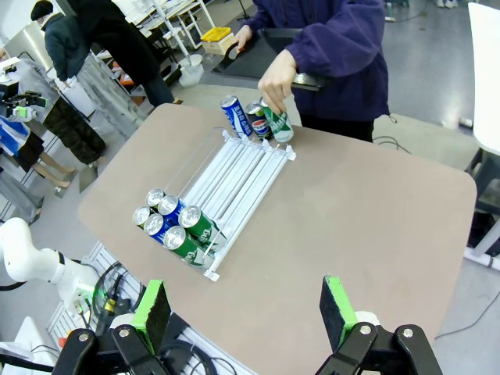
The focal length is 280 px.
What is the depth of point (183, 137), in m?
0.95
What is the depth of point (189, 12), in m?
3.26
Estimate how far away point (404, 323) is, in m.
0.44
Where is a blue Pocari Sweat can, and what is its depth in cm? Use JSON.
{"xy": [170, 206], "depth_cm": 59.7}
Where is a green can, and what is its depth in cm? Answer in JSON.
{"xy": [282, 129], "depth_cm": 69.4}
